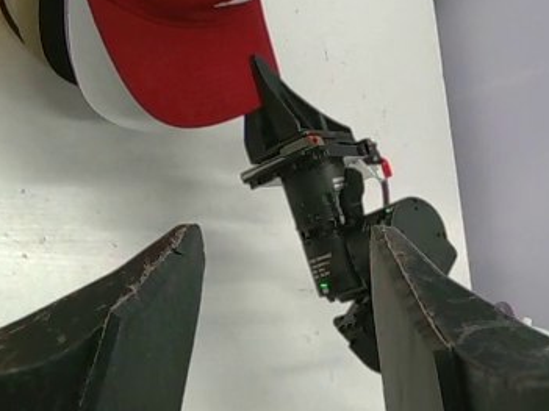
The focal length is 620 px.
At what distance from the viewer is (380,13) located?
91.9 centimetres

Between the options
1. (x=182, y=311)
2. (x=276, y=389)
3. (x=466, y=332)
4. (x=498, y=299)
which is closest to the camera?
(x=466, y=332)

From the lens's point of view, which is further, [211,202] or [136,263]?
[211,202]

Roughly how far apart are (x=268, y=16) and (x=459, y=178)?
0.45 m

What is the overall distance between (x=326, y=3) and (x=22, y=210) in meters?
0.51

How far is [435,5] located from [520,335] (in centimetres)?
109.9

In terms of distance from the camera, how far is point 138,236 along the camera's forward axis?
601 mm

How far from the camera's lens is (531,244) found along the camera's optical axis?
917mm

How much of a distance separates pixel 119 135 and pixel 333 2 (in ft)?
1.33

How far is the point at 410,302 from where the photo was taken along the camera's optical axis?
0.309ft

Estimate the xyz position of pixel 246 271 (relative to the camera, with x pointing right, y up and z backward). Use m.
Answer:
(-0.030, -0.071, -0.676)

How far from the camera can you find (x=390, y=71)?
0.91 meters

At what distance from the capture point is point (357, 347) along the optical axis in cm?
50.9

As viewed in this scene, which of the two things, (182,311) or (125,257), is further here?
(125,257)

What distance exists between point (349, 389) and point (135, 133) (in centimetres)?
38.9

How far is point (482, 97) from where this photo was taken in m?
1.00

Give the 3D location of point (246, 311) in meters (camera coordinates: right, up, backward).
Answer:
(-0.029, -0.113, -0.666)

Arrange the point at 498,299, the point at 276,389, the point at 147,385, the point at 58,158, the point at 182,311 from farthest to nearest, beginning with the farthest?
the point at 498,299 > the point at 276,389 > the point at 58,158 > the point at 182,311 > the point at 147,385

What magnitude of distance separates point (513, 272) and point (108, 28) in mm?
733

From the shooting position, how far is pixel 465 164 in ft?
3.31

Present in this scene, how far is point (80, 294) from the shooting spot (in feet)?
0.33

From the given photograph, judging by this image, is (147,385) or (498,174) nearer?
(147,385)

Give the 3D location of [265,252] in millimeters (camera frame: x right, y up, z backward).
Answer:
(-10, -52, -696)
